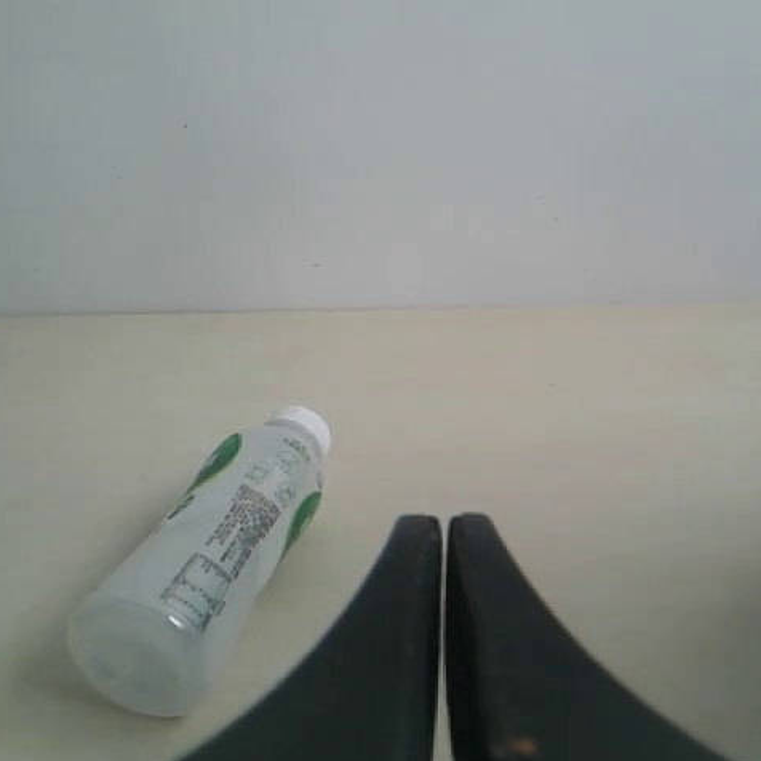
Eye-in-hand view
**Question:** Looking at the image, how far left or right of the fingertips is the white bottle at (152,635), in centimeters?
**Answer:** Approximately 11 centimetres left.

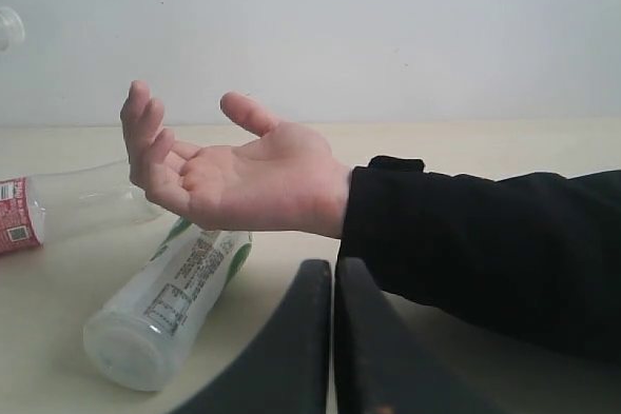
**Question:** Looking at the image, how far left or right of the fingertips is the white bottle at (138,340), in centimeters?
**Answer:** Approximately 11 centimetres left.

